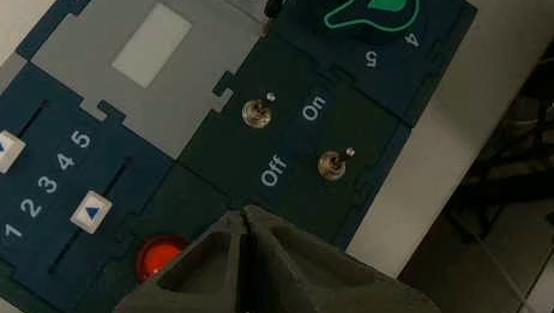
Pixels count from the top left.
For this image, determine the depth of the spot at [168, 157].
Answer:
around 11.3 in
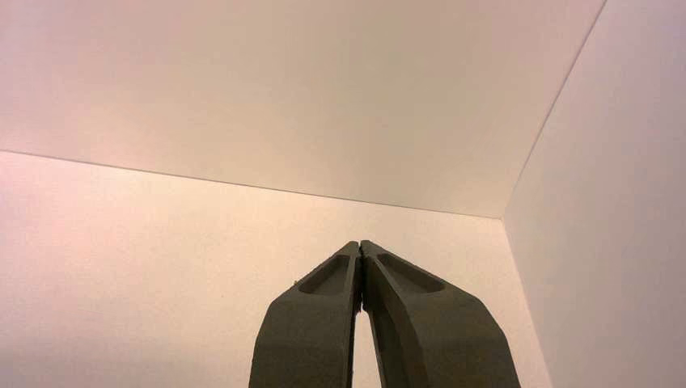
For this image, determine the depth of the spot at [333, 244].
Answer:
around 23.6 in
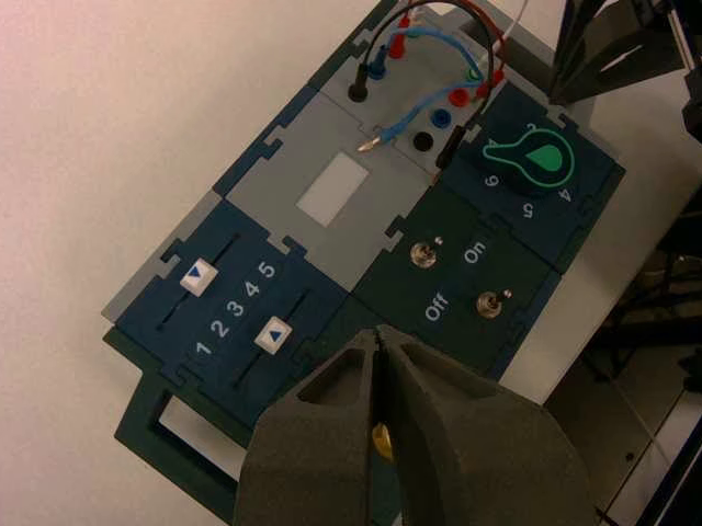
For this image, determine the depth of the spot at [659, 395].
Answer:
around 20.2 in
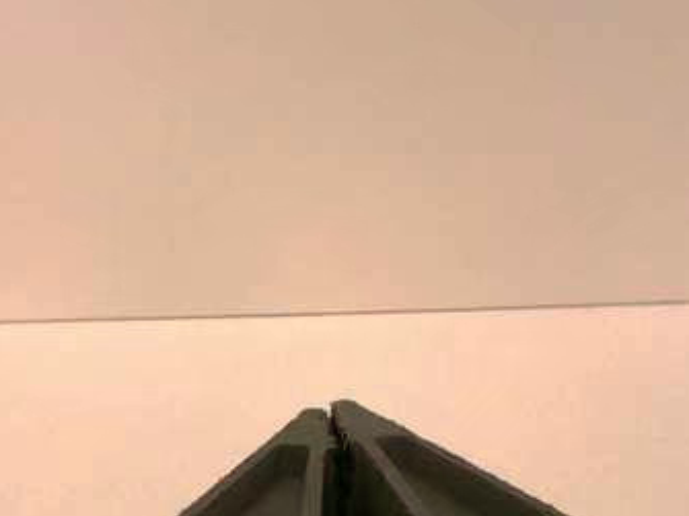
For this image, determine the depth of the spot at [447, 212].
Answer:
around 27.1 in
